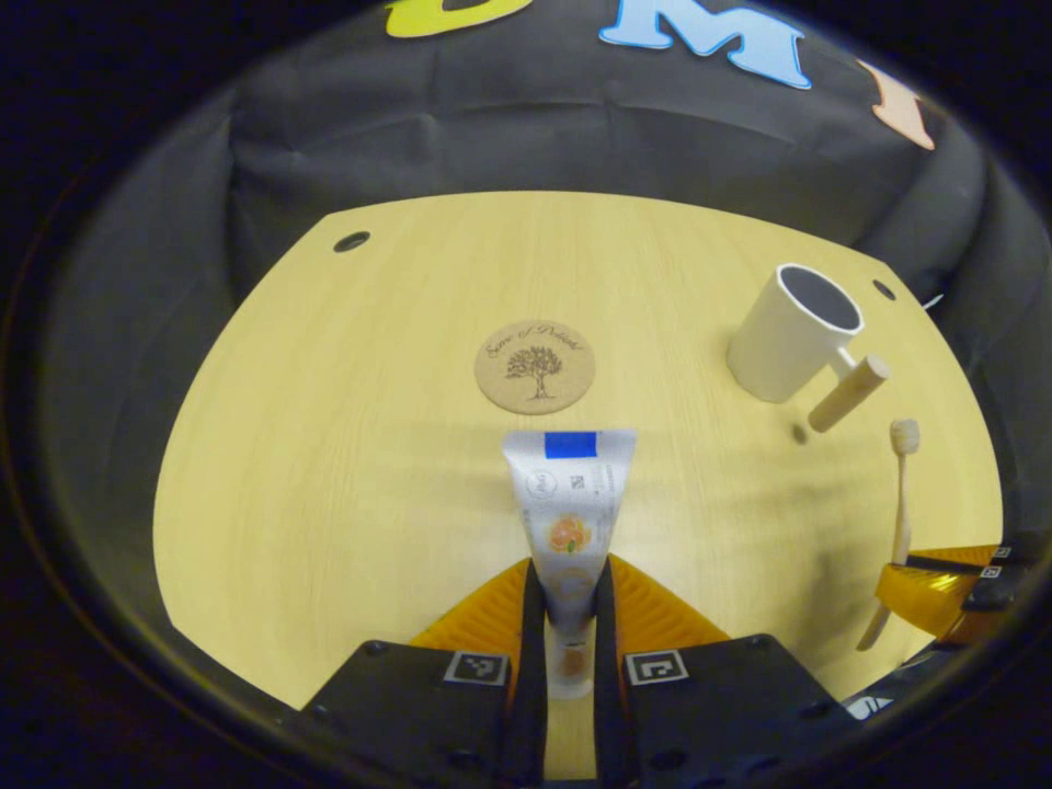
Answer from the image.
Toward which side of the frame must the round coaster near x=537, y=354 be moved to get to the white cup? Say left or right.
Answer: Right
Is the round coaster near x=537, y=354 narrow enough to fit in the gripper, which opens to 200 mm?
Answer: Yes
